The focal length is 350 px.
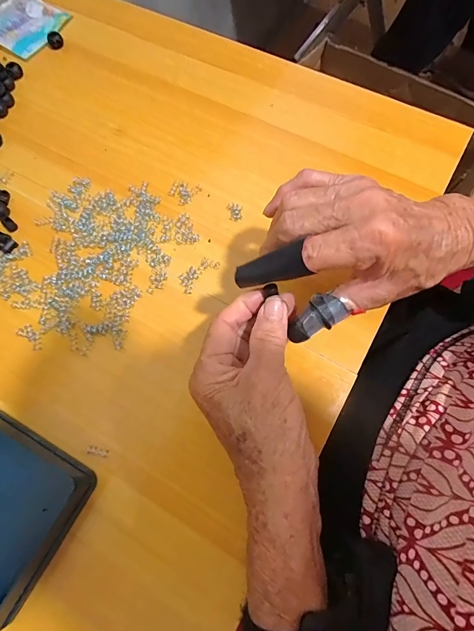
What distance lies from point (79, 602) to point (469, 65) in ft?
4.959

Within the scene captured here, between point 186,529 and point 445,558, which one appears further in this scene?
point 186,529

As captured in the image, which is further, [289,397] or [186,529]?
[186,529]

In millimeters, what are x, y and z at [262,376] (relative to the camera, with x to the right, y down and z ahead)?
(15, 35, 200)

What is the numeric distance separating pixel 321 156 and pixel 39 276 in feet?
0.991

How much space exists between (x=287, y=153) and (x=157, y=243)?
0.166 m

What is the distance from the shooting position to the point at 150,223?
336mm

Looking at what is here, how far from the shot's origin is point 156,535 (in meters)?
0.250

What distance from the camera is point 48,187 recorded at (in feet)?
1.177

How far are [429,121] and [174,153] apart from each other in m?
0.272

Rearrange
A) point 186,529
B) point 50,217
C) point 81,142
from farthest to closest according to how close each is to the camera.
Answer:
1. point 81,142
2. point 50,217
3. point 186,529

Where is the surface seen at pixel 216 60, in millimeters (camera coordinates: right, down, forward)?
(-25, -301, 409)

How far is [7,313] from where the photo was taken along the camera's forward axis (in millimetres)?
312

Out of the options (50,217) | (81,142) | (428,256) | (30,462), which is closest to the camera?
(428,256)

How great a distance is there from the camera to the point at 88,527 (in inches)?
9.97

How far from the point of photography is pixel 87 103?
1.301 feet

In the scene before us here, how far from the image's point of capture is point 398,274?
21.1 centimetres

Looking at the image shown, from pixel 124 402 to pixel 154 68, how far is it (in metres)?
0.387

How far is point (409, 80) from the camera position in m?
0.691

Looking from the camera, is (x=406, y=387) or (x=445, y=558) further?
(x=406, y=387)

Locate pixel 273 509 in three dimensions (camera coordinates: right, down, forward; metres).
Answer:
(0.019, 0.102, 0.183)

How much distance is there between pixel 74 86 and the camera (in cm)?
40.8

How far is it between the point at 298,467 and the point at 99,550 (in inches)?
6.56
